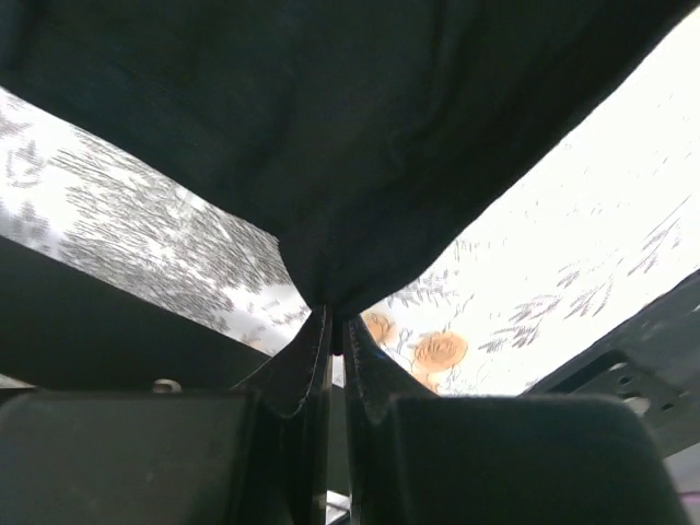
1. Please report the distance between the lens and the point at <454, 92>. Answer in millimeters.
152 mm.
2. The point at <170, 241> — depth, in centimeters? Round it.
19 cm.
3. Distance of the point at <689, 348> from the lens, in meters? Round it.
0.22 m.
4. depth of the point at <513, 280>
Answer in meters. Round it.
0.20 m.
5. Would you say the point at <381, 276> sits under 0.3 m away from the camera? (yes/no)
Yes.
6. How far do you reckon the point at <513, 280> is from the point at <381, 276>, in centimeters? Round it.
7 cm.
